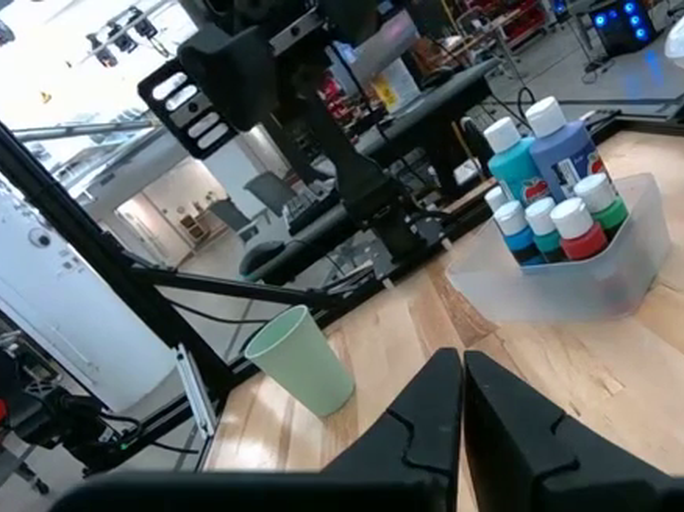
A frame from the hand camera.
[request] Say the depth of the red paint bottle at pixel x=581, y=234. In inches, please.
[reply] I'd estimate 15.4 inches.
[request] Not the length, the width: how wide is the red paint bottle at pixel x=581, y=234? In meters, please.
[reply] I'd say 0.028 meters.
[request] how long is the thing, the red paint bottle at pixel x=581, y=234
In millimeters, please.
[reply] Maybe 49 millimeters.
